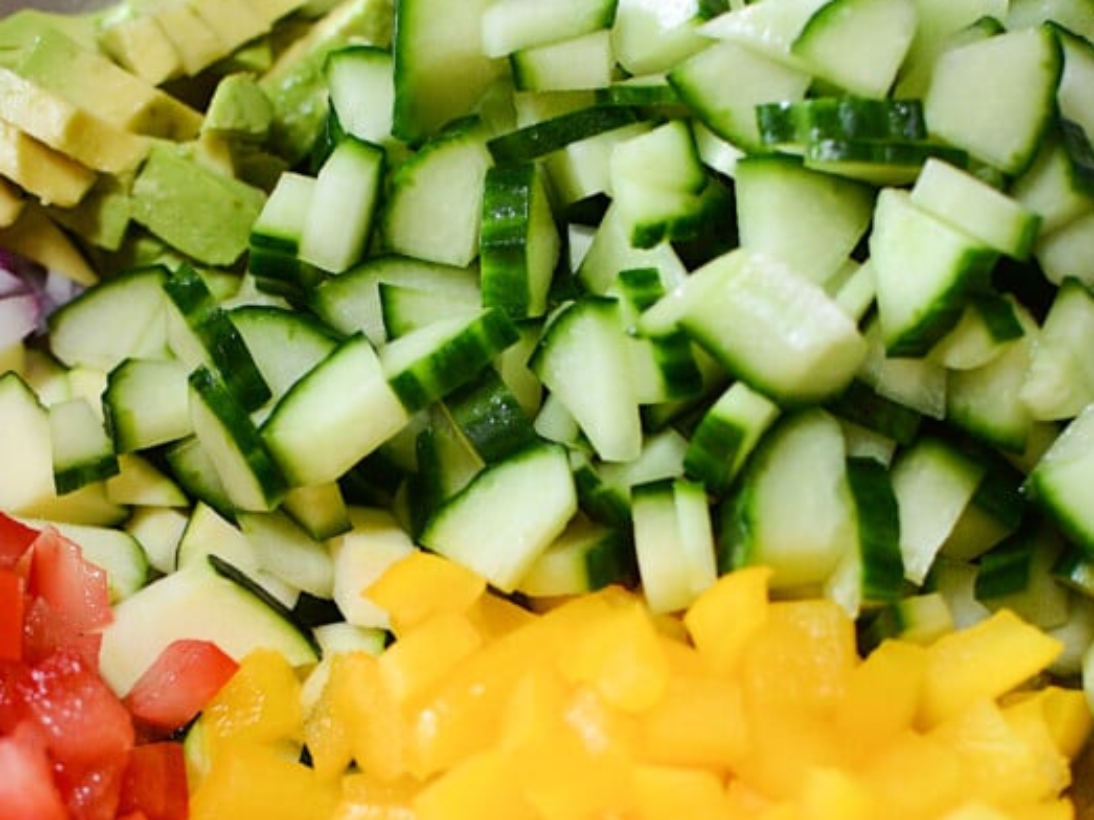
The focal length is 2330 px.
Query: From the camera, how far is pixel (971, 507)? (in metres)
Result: approximately 0.272m
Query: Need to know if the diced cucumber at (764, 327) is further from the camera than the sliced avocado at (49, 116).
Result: no
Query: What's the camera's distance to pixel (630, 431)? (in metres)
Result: approximately 0.274m
